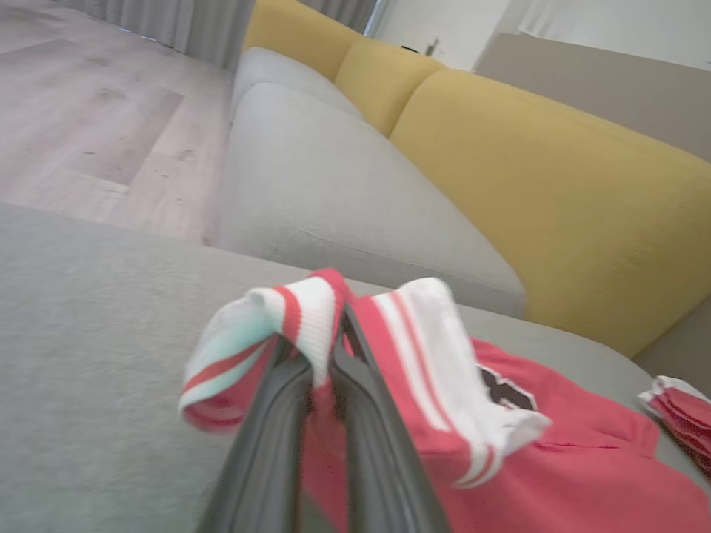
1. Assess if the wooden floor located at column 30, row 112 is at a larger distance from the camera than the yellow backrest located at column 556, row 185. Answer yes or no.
yes
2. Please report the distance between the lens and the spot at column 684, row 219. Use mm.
It's about 635 mm away.
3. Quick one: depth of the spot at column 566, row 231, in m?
The depth is 0.757 m.
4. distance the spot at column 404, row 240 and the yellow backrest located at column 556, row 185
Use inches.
The distance is about 16.6 in.
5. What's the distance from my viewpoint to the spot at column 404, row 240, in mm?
Roughly 603 mm.
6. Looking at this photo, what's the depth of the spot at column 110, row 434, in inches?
5.8 in, roughly.
